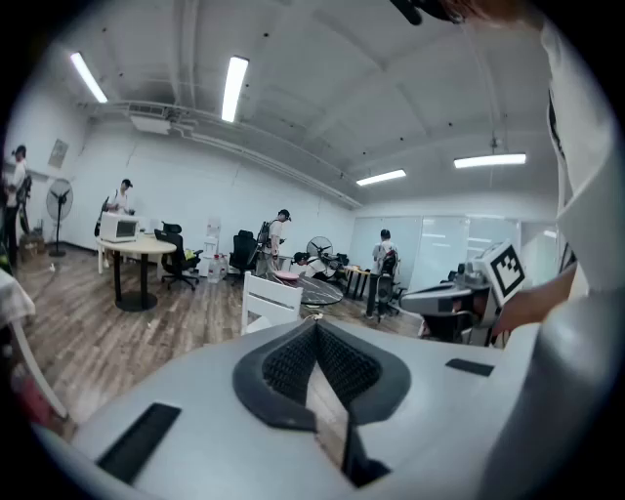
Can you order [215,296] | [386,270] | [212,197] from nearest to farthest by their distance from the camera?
1. [215,296]
2. [386,270]
3. [212,197]

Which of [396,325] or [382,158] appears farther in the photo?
[382,158]

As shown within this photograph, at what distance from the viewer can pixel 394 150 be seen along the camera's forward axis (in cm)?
270.9

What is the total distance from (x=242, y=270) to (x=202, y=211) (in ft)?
5.048

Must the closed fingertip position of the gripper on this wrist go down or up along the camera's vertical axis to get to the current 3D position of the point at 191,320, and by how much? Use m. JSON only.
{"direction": "down", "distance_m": 0.759}

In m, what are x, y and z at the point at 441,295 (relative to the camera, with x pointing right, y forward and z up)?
(0.165, 0.148, -0.061)

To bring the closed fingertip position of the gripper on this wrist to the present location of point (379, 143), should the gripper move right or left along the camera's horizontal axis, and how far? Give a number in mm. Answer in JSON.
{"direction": "right", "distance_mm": 1520}

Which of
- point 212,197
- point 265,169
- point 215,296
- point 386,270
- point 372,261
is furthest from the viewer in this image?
point 372,261

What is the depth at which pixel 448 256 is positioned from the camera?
239.6 centimetres

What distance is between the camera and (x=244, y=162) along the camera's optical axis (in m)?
3.038

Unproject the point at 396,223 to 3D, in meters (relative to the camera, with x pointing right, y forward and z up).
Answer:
(2.190, 3.519, 0.651)

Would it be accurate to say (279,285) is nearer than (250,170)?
Yes

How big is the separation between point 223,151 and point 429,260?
5.234m

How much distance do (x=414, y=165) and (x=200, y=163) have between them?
195.57 inches

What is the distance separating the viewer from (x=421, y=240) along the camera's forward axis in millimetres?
2942

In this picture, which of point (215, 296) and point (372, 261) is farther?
point (372, 261)

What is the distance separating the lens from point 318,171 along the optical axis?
3894 mm

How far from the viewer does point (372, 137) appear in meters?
2.690

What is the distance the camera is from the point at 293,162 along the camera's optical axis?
3.483 m

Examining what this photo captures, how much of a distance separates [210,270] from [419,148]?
4.829 metres

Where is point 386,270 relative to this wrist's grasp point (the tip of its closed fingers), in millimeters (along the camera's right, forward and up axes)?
(1253, 2261, -344)

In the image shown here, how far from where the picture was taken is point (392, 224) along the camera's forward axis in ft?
11.931

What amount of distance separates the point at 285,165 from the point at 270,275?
268.3 centimetres

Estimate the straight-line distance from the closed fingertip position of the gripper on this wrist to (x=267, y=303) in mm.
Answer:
777

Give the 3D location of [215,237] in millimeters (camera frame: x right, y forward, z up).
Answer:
(-2061, 2778, 216)

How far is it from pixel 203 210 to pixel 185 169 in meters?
1.026

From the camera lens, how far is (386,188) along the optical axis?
3.889m
